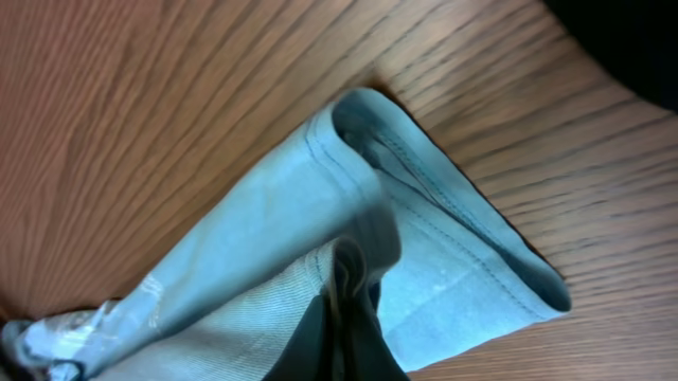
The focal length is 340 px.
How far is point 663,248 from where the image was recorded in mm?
128

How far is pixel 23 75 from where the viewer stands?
22.4cm

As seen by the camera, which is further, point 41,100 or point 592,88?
point 41,100

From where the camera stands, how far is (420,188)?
150 millimetres

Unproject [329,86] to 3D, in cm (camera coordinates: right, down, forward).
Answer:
(-0.3, -4.4, 14.6)

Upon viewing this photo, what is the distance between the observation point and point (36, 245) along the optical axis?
35.9 cm

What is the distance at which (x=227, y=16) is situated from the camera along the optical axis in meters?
0.149

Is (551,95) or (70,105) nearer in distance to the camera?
(551,95)

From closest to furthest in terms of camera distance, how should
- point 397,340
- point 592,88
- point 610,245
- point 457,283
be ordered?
point 592,88
point 610,245
point 457,283
point 397,340

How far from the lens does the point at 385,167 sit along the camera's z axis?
0.151 meters

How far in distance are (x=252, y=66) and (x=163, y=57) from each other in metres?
0.054

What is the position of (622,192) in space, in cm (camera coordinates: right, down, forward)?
(10.4, 0.1, 12.4)

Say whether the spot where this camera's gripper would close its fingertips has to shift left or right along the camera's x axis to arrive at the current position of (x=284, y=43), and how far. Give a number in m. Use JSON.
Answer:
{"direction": "left", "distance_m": 0.022}

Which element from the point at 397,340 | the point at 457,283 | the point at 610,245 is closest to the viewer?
the point at 610,245

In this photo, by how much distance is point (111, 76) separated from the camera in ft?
0.635

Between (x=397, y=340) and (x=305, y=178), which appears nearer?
(x=305, y=178)

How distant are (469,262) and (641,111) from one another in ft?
0.274

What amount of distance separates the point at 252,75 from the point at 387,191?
0.081 metres

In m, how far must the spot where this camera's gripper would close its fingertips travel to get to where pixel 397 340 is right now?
0.116

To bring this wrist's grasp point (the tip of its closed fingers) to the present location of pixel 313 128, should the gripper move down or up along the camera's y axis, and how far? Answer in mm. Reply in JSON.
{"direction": "up", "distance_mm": 61}

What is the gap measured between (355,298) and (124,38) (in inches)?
7.05

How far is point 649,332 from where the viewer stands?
147mm

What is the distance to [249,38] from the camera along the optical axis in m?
0.150

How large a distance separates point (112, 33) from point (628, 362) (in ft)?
0.985

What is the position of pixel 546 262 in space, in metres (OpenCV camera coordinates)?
(0.092, 0.032, 0.149)

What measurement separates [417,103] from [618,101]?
65mm

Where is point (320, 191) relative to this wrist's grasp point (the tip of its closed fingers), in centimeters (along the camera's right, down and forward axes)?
(-0.7, -3.4, 6.5)
